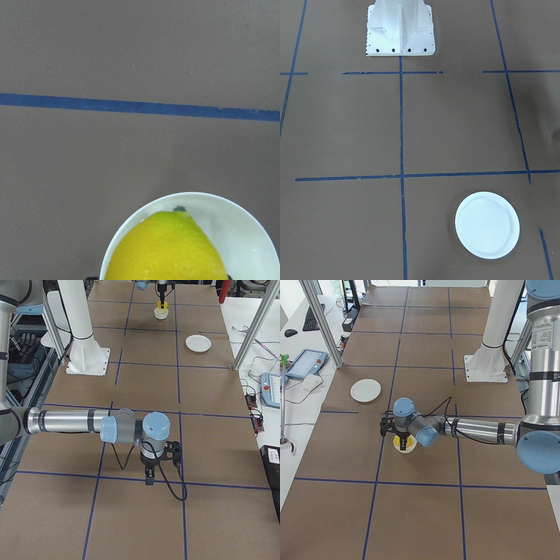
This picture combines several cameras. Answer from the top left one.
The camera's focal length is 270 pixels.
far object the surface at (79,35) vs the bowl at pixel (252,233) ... surface at (79,35)
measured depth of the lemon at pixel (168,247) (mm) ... 163
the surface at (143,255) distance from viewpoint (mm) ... 161
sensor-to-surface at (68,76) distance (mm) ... 229
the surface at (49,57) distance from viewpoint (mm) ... 228
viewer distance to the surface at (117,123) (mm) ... 229
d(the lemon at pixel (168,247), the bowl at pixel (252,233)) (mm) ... 74
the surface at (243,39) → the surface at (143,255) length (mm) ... 200
